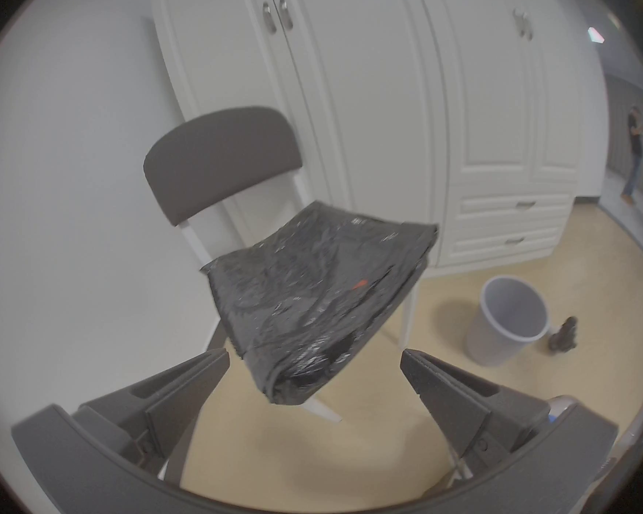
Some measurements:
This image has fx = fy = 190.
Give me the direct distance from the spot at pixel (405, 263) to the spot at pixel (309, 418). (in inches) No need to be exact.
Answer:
about 23 inches
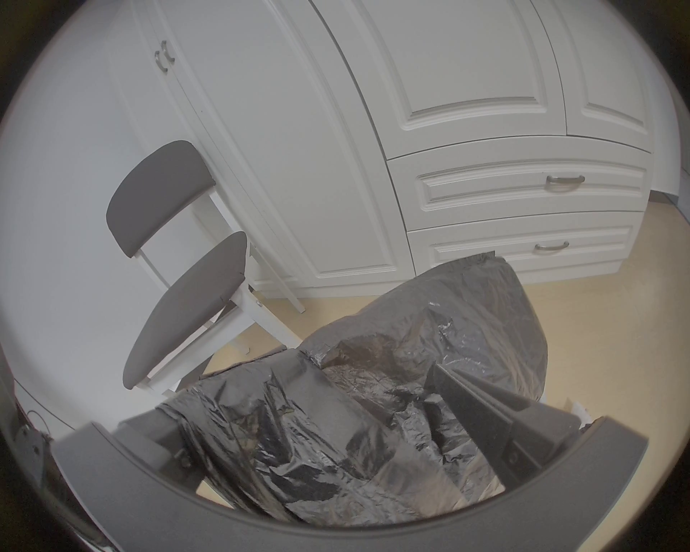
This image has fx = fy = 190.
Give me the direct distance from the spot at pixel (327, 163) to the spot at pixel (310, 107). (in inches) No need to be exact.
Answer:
about 5 inches
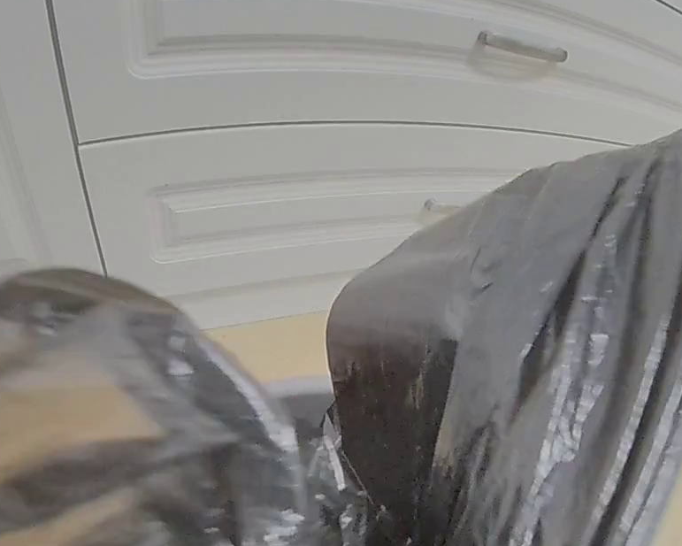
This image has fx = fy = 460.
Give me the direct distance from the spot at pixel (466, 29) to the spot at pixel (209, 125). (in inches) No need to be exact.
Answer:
about 10 inches
